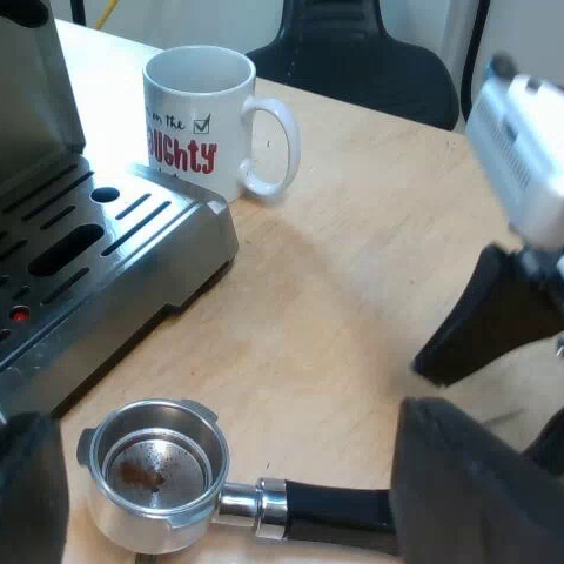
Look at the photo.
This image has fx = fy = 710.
Checking the black handle at column 338, row 516 against the white mug at column 201, row 102, the farther from the camera turns out to be the white mug.
From the image, the width of the white mug at column 201, row 102 is estimated at 10.8 centimetres.
